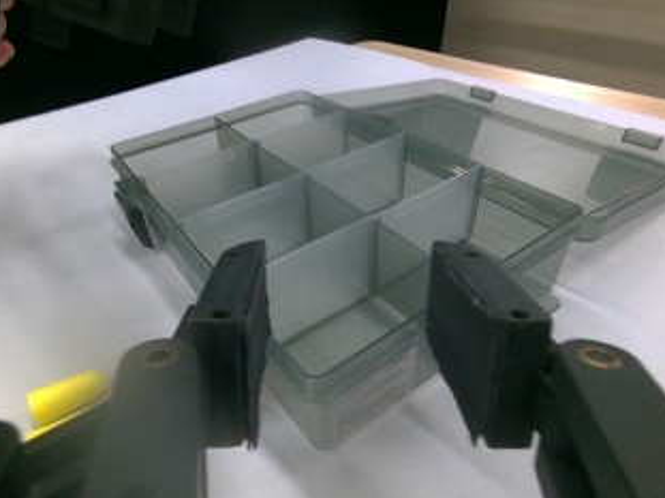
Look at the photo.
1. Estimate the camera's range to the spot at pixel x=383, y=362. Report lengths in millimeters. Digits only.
137
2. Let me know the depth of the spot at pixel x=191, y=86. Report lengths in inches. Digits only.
18.3
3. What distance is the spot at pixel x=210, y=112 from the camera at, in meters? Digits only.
0.404
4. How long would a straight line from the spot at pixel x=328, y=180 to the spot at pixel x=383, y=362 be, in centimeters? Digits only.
10.8
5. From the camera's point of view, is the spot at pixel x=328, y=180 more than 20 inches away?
No.
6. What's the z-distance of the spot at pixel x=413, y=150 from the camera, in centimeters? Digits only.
24.0
